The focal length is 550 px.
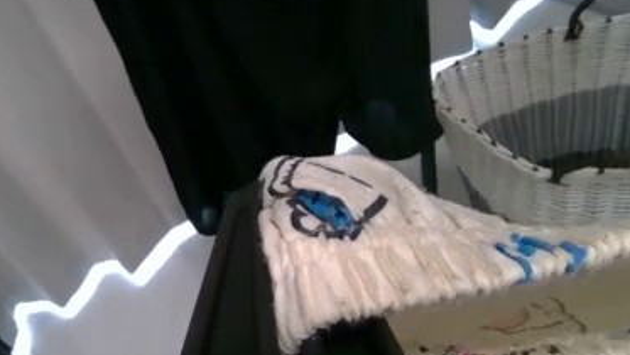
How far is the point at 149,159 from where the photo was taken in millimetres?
1176

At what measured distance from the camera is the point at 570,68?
972mm

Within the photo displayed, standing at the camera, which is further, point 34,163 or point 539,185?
point 34,163

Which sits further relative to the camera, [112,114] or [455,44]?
[455,44]

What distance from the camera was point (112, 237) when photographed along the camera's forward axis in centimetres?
120.7

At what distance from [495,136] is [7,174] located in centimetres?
92.8

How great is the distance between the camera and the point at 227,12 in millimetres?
534

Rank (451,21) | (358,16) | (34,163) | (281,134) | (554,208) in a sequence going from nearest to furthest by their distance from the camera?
(358,16) < (281,134) < (554,208) < (34,163) < (451,21)

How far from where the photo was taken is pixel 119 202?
1.173 m

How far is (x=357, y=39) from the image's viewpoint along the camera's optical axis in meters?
0.547

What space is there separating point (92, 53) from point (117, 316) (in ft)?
1.976

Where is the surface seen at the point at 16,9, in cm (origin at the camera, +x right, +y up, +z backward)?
(-49.8, 28.3, -86.3)

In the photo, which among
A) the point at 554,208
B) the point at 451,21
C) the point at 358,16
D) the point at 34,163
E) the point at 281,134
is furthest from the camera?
the point at 451,21

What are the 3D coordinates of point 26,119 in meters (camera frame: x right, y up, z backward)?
(-0.541, 0.112, -0.963)

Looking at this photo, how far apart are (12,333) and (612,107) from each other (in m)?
1.313

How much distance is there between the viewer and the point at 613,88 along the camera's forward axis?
1.003 metres

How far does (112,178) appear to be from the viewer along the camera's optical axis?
3.730 ft

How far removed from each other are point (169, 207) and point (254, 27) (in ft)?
2.638

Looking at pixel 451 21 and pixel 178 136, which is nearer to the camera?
pixel 178 136

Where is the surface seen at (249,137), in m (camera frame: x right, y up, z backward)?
(-0.082, 0.047, -0.657)

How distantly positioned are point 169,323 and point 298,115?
0.761 m

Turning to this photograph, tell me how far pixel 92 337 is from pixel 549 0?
5.188 ft

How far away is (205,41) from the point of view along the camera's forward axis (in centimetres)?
56.6
